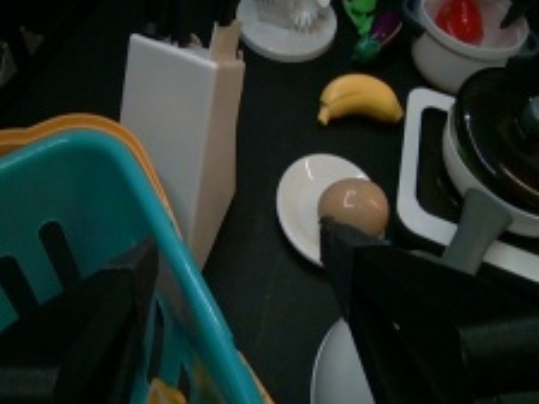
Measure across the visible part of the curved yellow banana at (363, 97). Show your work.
Physical span ≈ 8.3 cm
Edges: (320, 99), (395, 96)
Span in the image = √((395 − 320)² + (99 − 96)²) = 75 px
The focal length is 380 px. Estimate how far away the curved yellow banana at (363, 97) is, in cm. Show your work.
Distance = focal length × physical span / span in the image = 380 × 8.3 / 75 = 42.1 cm
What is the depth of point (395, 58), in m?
0.515
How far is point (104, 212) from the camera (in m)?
0.247
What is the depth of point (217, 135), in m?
0.288
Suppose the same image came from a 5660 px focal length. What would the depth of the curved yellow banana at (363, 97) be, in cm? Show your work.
Distance = focal length × physical span / span in the image = 5660 × 8.3 / 75 = 626.4 cm
